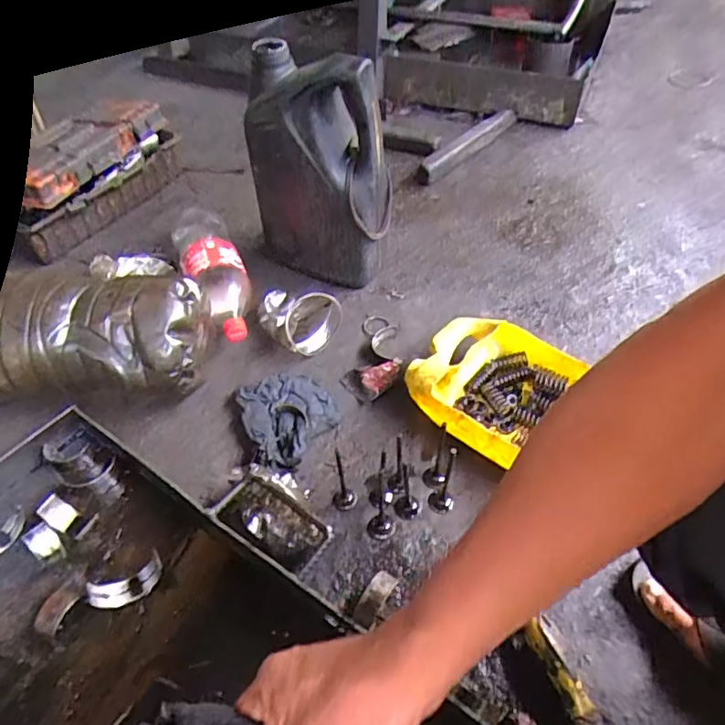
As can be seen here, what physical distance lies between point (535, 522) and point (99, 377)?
588 millimetres

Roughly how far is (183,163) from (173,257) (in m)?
0.28

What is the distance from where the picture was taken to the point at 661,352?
0.26 meters

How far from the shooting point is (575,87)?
1217mm

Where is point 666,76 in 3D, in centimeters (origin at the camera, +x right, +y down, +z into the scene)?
(84.2, -79.4, 152.9)

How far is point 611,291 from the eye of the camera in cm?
89.8

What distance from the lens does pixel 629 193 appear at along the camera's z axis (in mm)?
1103

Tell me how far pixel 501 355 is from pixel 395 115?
2.476 ft

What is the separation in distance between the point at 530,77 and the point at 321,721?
1.18m

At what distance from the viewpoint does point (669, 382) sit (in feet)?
0.81

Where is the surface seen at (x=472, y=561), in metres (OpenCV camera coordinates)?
(0.053, 0.096, 0.265)

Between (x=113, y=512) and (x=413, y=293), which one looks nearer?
(x=113, y=512)

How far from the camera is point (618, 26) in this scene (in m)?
1.60

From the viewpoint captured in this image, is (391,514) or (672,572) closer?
(672,572)

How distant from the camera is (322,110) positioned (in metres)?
0.73

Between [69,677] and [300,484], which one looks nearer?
[69,677]

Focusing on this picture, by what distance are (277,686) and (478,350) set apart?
561mm

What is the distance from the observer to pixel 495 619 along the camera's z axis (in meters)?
0.27

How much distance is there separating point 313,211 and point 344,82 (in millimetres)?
186

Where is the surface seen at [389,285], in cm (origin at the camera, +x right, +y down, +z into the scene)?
(4.5, -12.8, 91.2)

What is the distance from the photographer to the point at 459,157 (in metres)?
1.15

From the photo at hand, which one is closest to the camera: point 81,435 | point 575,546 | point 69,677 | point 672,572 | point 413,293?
point 575,546

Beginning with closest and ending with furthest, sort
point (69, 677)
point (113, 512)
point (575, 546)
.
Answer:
point (575, 546) < point (69, 677) < point (113, 512)
